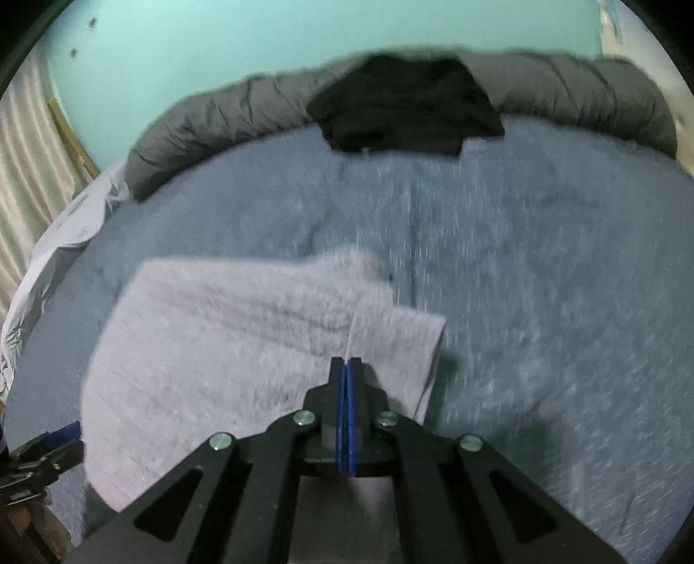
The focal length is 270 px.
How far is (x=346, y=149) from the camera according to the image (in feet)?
1.297

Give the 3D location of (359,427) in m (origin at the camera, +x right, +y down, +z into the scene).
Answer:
(0.003, 0.041, 0.077)

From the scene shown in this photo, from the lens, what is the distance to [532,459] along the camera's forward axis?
10.5 centimetres

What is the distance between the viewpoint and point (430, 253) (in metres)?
0.221

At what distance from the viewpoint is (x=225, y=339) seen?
0.477ft

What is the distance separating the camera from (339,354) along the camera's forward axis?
0.130 meters

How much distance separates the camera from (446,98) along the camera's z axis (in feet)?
1.194

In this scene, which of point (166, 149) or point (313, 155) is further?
point (166, 149)

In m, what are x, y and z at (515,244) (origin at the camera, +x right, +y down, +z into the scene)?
(0.152, -0.048, 0.205)

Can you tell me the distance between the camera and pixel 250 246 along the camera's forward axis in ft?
0.943

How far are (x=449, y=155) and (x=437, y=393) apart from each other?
34.0 centimetres

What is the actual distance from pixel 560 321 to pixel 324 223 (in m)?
0.248

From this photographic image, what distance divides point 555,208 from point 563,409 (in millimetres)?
227

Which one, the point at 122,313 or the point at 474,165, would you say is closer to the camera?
the point at 122,313

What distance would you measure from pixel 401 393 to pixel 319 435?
0.172 ft

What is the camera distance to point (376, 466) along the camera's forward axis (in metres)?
0.065

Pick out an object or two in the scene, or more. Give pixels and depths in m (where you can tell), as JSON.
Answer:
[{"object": "folded grey knitted garment", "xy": [238, 339], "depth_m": 0.145}, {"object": "rolled dark grey duvet", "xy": [585, 87]}, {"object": "curtain", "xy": [21, 173]}, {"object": "black garment", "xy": [403, 108], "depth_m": 0.362}]

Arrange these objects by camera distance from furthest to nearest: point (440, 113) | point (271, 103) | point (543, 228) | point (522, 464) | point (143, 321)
point (271, 103) → point (440, 113) → point (543, 228) → point (143, 321) → point (522, 464)
